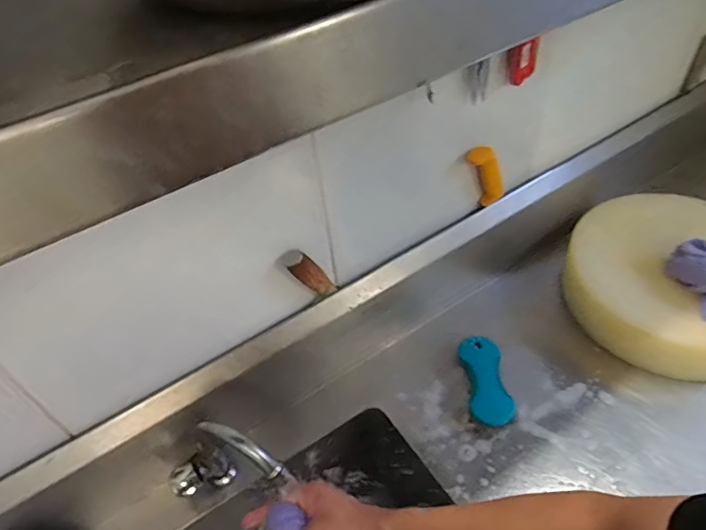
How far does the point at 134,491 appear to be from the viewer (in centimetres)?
76.8

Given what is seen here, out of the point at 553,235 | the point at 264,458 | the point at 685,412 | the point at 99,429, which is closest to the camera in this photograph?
the point at 264,458

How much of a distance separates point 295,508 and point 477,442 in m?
0.325

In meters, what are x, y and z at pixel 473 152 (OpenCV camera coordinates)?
(0.177, -0.165, 0.761)

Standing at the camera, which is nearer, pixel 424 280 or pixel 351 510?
pixel 351 510

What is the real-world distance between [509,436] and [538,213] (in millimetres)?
400

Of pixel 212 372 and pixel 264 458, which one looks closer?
pixel 264 458

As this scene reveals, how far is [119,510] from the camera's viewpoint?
75.5cm

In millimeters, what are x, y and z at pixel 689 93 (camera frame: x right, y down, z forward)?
(697, -355, 1072)

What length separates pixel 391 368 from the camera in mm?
868

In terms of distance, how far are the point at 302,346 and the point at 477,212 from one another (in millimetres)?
367

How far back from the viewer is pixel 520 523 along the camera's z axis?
0.500m

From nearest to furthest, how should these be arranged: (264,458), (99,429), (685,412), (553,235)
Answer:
1. (264,458)
2. (99,429)
3. (685,412)
4. (553,235)

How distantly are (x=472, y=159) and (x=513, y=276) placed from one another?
0.363 m

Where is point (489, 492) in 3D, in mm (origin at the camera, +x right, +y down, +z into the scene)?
(195, 323, 740)

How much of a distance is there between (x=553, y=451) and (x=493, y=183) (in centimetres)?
41.8

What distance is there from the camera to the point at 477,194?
33.10 inches

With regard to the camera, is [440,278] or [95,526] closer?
[95,526]

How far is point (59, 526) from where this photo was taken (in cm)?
71.8

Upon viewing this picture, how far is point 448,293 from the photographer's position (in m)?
1.059

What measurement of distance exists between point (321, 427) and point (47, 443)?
385 mm

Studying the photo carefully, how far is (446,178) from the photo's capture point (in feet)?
2.669

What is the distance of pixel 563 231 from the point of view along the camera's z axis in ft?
3.275
